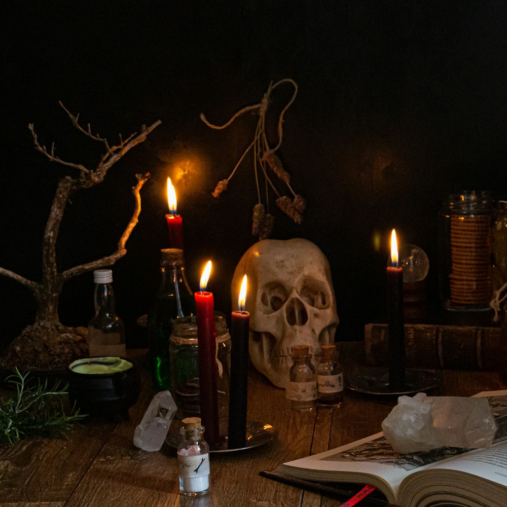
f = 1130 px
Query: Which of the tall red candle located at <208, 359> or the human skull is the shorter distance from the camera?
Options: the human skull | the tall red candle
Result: the tall red candle
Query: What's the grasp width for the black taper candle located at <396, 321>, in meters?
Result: 0.02 metres.
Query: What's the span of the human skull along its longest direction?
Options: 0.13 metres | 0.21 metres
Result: 0.21 metres
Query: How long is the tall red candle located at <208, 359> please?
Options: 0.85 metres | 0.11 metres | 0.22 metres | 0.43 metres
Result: 0.22 metres
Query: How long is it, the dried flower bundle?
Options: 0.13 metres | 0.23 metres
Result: 0.23 metres
